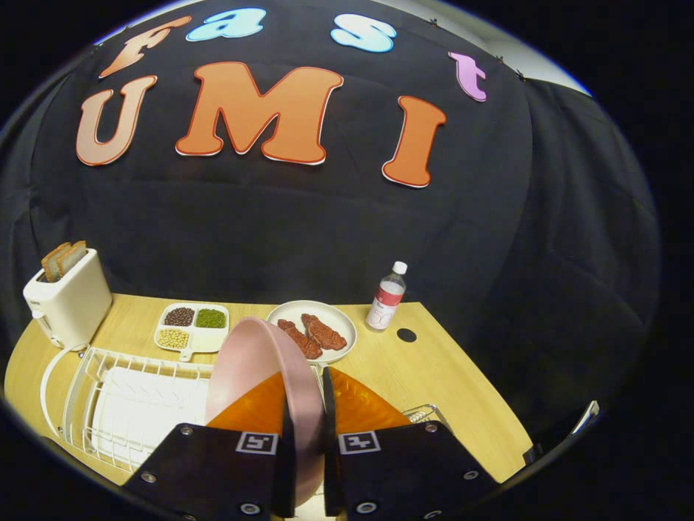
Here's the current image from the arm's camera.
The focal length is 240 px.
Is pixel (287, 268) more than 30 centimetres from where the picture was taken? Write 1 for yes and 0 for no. 1
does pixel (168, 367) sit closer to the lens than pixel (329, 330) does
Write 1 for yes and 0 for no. 1
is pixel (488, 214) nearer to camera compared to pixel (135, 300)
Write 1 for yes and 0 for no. 0
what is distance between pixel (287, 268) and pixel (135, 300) 42.7 centimetres
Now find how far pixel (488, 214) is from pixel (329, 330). 68.6 centimetres
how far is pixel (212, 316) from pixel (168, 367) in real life 18.1 centimetres
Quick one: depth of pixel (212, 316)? 45.7 centimetres
